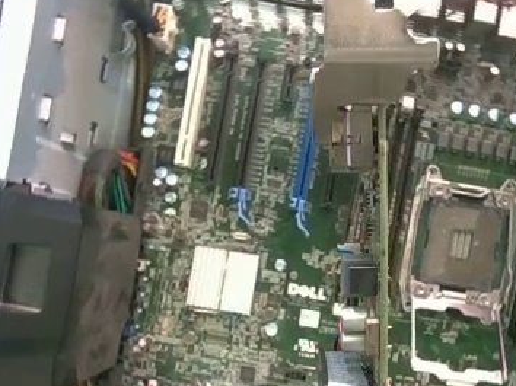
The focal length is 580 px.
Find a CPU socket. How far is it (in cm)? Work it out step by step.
Pixel: (462, 236)
Opposite edges: (401, 271), (510, 281)
Size in the image = sqrt((510 - 401)^2 + (281 - 271)^2) = 109 px
Actual size: about 7.7 cm
Distance from the camera = focal length * actual size / size in the image = 580 * 7.7 / 109 = 41.0 cm
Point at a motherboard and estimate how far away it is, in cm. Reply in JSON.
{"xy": [258, 280], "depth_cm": 39.7}
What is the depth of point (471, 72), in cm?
39.9
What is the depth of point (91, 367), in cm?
32.9
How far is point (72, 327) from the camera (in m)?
0.291
